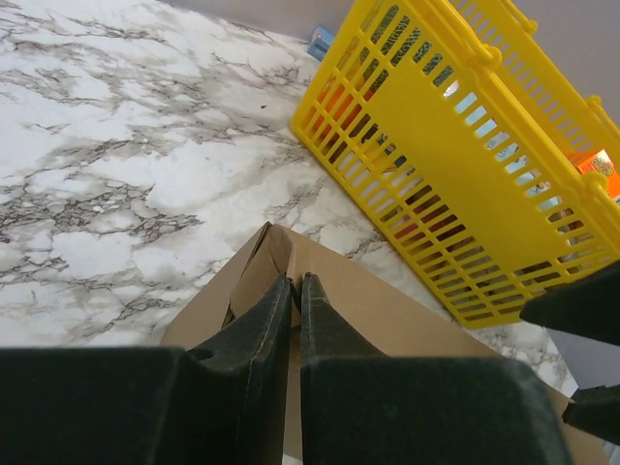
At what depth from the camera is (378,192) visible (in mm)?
477

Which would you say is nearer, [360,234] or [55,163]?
[55,163]

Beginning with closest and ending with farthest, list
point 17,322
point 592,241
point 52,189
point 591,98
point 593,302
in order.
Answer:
point 593,302
point 17,322
point 52,189
point 592,241
point 591,98

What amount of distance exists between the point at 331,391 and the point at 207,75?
51.5cm

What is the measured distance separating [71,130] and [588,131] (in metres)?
0.663

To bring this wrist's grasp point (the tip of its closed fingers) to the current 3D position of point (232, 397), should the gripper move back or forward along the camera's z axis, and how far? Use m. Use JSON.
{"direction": "back", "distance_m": 0.103}

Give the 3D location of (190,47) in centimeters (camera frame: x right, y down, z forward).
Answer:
(-15.7, -24.3, 48.4)

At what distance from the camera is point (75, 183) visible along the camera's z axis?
32.3cm

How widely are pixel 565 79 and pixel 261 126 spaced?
443 millimetres

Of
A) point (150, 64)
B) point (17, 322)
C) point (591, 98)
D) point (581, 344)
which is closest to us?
point (17, 322)

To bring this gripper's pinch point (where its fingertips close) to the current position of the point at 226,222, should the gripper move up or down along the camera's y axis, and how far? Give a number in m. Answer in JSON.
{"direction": "up", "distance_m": 0.034}

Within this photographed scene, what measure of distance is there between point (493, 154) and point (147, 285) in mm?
343

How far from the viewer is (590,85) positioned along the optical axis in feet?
2.002

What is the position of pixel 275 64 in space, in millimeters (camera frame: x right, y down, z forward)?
(-56, -262, 573)

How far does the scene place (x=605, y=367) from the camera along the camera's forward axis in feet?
2.163

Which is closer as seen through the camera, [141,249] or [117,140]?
[141,249]

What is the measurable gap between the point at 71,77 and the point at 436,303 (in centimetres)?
50.0

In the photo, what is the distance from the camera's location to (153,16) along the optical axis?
1.550 ft

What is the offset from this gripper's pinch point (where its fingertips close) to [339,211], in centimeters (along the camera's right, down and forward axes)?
(4.2, -5.2, 34.8)

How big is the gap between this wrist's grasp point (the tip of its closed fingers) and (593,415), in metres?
0.130

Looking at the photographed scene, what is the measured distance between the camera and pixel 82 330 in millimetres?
277

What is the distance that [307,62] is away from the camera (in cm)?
62.7

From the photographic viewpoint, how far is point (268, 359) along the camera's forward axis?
7.4cm

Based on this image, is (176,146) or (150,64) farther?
(150,64)

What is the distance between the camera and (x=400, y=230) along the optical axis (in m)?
0.489

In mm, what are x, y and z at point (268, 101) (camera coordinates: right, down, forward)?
(-60, -187, 522)

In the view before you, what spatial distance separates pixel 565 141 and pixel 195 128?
1.764ft
